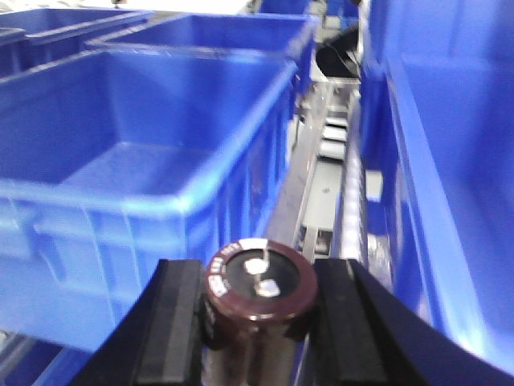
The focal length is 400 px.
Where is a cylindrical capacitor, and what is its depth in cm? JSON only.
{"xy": [261, 281], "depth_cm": 9.6}
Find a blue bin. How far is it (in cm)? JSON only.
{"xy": [143, 157], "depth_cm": 63.9}
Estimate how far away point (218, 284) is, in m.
0.094
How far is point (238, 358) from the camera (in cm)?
9.2
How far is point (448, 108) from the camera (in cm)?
52.9
